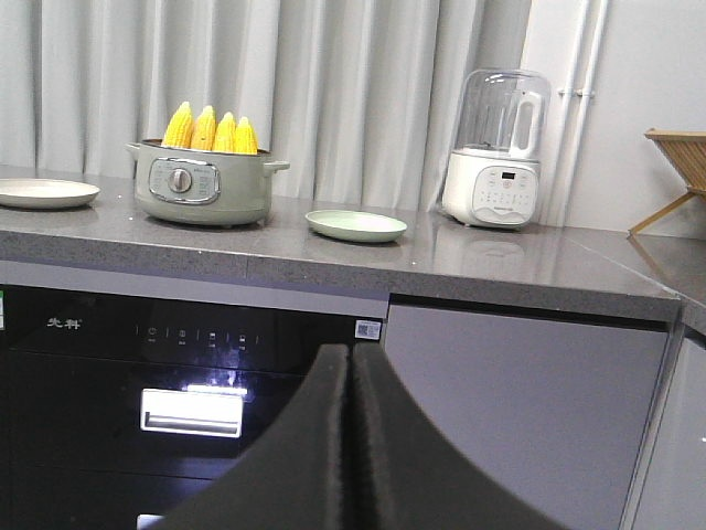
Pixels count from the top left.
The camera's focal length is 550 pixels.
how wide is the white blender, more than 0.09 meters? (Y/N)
Y.
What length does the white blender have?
0.36 meters.
